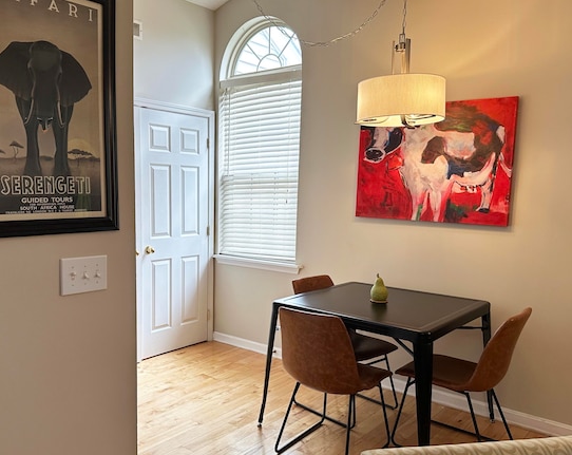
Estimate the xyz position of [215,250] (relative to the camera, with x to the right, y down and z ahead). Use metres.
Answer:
(-0.65, 0.21, 4.42)

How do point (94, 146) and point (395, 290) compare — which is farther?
point (395, 290)

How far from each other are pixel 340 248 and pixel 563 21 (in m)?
1.93

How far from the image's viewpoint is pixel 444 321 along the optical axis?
250 cm

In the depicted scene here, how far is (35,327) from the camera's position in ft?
4.90

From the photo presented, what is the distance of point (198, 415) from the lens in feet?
9.79

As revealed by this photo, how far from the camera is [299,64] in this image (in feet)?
12.5

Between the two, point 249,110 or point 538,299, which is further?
point 249,110

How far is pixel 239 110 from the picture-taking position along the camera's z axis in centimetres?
419

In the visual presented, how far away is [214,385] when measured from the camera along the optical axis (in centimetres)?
342

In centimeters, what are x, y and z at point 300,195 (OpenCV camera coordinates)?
(11, -25, 382)

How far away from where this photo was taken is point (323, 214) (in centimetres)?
370

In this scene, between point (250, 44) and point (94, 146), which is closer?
point (94, 146)

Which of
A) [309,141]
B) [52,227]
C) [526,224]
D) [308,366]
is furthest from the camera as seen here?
[309,141]

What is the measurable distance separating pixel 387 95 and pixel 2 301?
1.82m

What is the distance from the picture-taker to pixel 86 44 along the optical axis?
156cm

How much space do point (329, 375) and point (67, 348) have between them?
129 cm

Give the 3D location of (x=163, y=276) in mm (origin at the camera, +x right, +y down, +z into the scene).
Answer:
(-1025, 405, 3975)

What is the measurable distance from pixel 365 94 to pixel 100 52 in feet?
4.34

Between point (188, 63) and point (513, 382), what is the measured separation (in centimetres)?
338

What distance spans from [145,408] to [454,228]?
90.3 inches

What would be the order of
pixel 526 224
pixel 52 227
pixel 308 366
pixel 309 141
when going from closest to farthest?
pixel 52 227, pixel 308 366, pixel 526 224, pixel 309 141

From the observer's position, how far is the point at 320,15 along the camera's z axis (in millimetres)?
3626
